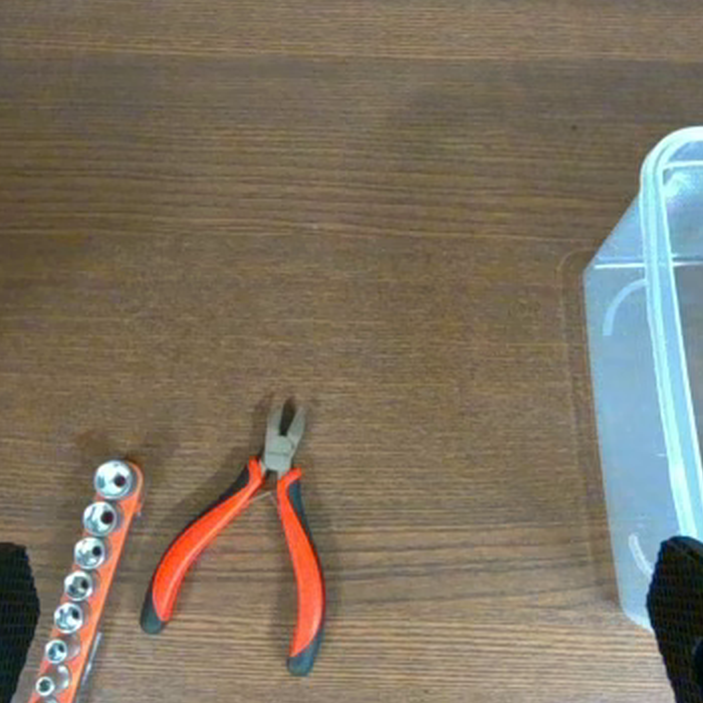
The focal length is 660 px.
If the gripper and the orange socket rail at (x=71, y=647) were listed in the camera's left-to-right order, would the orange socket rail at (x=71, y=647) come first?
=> Yes.
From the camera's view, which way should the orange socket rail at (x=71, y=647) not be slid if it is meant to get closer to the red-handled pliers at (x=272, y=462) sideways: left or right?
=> Left.
